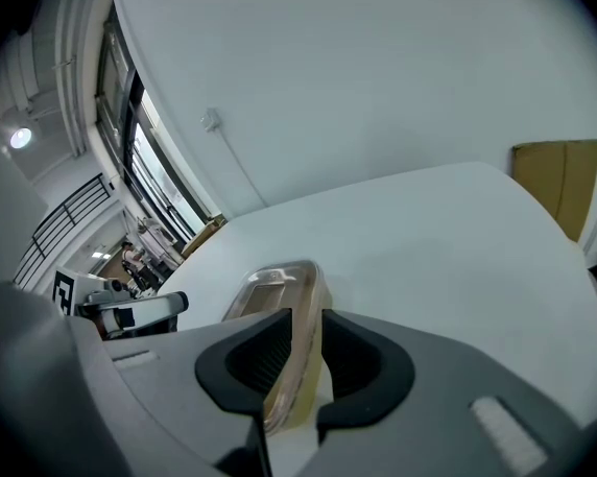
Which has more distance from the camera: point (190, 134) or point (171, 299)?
That's point (190, 134).
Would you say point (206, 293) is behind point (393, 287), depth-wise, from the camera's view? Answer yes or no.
Yes.
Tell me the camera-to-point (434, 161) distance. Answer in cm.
Estimated at 37.3 cm.
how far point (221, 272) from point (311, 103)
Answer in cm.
Approximately 61.4 cm.
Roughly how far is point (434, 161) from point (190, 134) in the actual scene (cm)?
114.7 cm or so.
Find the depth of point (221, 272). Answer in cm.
About 44.2 cm from the camera.
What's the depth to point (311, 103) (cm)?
Roughly 41.9 cm from the viewpoint.
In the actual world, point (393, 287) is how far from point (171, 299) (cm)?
Looks like 25.9 cm.
